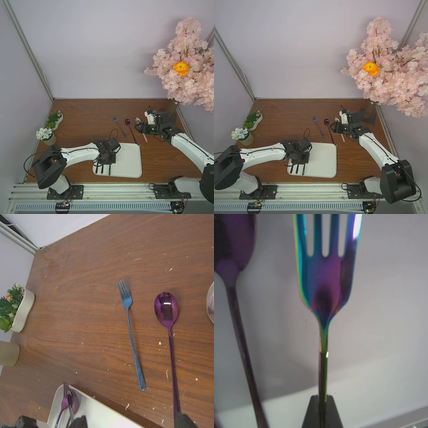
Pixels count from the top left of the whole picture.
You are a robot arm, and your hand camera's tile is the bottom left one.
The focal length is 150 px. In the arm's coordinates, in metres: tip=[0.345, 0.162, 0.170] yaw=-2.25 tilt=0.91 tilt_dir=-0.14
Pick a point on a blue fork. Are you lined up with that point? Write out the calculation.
Blue fork: at (131, 338)
Where the gripper would land if it went straight down: (180, 404)
Error right in the image ≈ -0.078 m
Error up in the image ≈ 0.105 m
Image right, in the arm's axes = (cos(yaw), sin(yaw)) = (cos(-2.25), sin(-2.25)) = (-0.628, -0.778)
Image up, in the arm's axes = (-sin(yaw), cos(yaw)) = (0.778, -0.628)
Move = error right × image right + error up × image up = -0.078 × (-0.628, -0.778) + 0.105 × (0.778, -0.628) = (0.131, -0.005) m
Goal = tip + move = (0.345, 0.162) + (0.131, -0.005) = (0.476, 0.157) m
Length of the move = √(0.131² + (-0.005)²) = 0.131 m
Lined up (within 0.02 m)? 0.131 ≥ 0.02, so no
